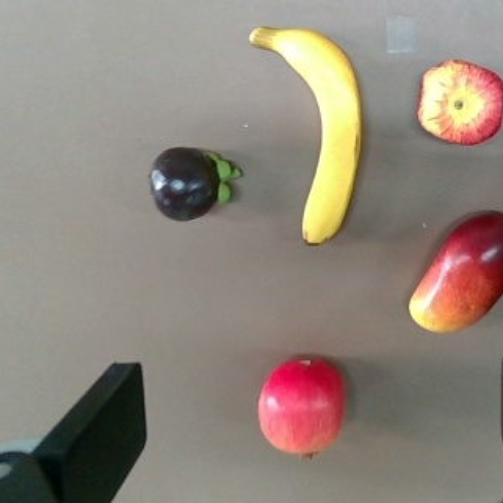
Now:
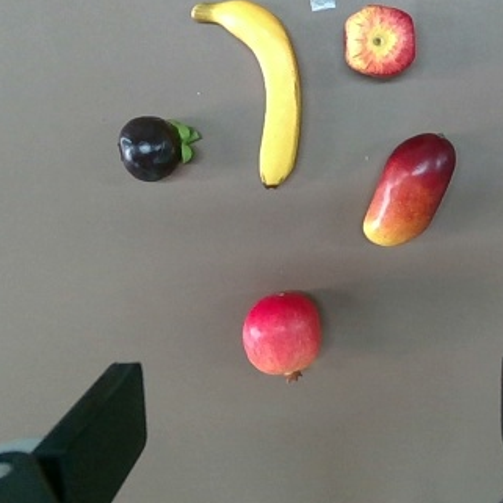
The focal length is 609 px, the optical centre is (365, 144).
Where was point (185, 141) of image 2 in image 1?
[224, 180]
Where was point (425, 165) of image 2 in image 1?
[491, 252]
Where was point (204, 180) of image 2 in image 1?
[239, 222]
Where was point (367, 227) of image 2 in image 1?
[414, 306]
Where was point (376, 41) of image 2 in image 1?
[458, 104]
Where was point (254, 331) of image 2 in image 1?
[272, 402]
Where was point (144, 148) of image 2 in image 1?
[178, 185]
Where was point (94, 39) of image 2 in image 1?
[138, 50]
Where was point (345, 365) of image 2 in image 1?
[365, 444]
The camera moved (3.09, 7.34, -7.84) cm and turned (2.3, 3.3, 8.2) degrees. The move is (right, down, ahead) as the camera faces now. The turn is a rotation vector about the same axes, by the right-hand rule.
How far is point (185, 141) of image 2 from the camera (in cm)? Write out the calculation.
In image 1: (224, 180)
Lens distortion: small
Without the rotation = (224, 180) rotated by (-2.3, -3.3, -8.2) degrees = (195, 228)
Disparity in y = 228 - 141 = 87 px
Pixels from centre = 228 - 144 = 84 px
Depth = (focal length × move down - pixels from centre × move ahead) / disparity = (609 × 7.34 - 84 × (-7.84)) / 87 = (4470.06 - (-658.56)) / 87 = 5128.62 / 87 = 58.9 cm
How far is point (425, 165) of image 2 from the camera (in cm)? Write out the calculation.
In image 1: (491, 252)
Lens distortion: small
Without the rotation = (491, 252) rotated by (-2.3, -3.3, -8.2) degrees = (471, 259)
Disparity in y = 259 - 165 = 94 px
Pixels from centre = 259 - 144 = 115 px
Depth = (focal length × move down - pixels from centre × move ahead) / disparity = (609 × 7.34 - 115 × (-7.84)) / 94 = (4470.06 - (-901.6)) / 94 = 5371.66 / 94 = 57.1 cm
